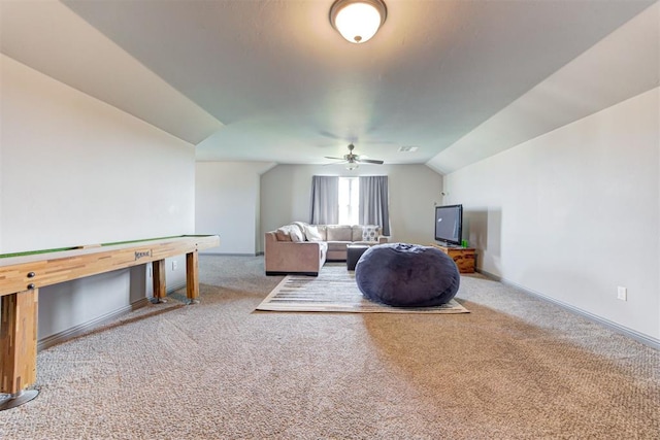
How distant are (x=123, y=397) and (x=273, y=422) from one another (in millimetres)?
967

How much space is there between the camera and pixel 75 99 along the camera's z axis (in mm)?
2490

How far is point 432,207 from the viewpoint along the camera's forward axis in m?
7.51

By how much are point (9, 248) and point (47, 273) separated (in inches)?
25.9

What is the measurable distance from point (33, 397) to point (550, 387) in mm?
3161

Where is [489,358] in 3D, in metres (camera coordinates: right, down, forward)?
(1.22, 1.06, 2.14)

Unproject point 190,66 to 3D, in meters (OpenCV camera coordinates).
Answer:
(-1.25, -1.37, 2.49)

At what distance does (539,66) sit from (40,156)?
422cm

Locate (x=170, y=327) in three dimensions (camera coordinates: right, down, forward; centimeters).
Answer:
(-156, 105, 272)

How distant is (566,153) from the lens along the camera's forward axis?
330cm

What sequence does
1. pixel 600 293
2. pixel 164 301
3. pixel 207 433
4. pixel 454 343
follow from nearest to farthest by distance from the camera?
pixel 207 433 < pixel 454 343 < pixel 600 293 < pixel 164 301

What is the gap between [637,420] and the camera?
1479mm

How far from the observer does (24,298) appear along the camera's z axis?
1669mm

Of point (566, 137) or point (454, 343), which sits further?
point (566, 137)

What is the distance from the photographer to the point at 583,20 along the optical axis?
1.84 m

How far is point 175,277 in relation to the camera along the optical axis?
405cm

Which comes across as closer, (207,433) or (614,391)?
(207,433)

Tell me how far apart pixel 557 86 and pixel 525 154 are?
1.55m

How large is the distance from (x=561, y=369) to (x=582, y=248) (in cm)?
171

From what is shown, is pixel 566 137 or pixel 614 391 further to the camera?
pixel 566 137

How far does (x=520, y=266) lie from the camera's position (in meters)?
4.17

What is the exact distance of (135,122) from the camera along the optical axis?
10.4 feet

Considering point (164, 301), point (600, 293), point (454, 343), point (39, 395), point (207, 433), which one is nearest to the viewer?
point (207, 433)
